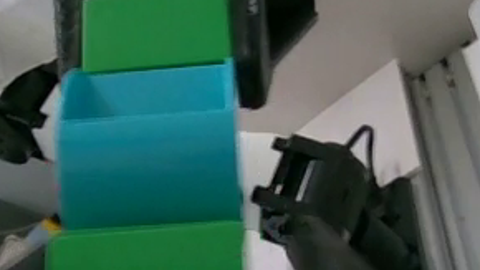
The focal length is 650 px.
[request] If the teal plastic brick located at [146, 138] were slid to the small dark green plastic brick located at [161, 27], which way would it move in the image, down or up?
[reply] up
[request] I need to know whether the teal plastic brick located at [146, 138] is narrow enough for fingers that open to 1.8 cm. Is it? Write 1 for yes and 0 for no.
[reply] 0
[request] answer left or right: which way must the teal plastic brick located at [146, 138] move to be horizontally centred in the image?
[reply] right
